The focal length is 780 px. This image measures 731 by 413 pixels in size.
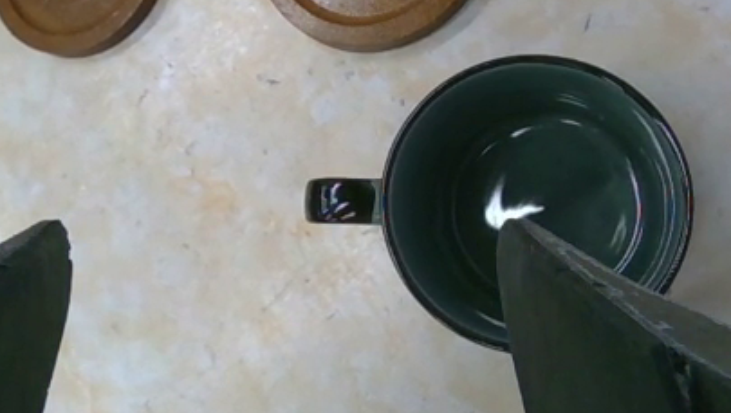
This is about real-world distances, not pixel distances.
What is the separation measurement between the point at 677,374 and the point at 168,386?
12.83 inches

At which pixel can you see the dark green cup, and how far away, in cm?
(536, 197), 31.5 cm

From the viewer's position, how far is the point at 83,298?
1.290 ft

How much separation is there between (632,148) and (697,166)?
0.04 metres

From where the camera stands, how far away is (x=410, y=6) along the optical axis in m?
0.34

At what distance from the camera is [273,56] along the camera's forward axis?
14.46 inches

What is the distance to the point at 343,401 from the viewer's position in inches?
13.93

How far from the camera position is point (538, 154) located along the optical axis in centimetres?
31.2

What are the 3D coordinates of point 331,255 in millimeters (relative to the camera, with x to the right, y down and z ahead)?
(-16, 21, 357)

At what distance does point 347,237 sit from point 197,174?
82 millimetres

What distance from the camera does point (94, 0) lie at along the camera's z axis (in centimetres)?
38.6

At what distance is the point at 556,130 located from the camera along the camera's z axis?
1.013 feet

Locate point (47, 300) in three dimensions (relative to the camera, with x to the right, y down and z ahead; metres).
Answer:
(-0.054, 0.016, 0.131)

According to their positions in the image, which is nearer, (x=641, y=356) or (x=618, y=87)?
(x=641, y=356)

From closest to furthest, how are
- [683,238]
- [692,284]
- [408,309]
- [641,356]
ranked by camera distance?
[641,356], [683,238], [692,284], [408,309]

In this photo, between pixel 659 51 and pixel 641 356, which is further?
pixel 659 51

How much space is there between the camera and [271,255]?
0.36 m

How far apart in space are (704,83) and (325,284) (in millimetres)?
179
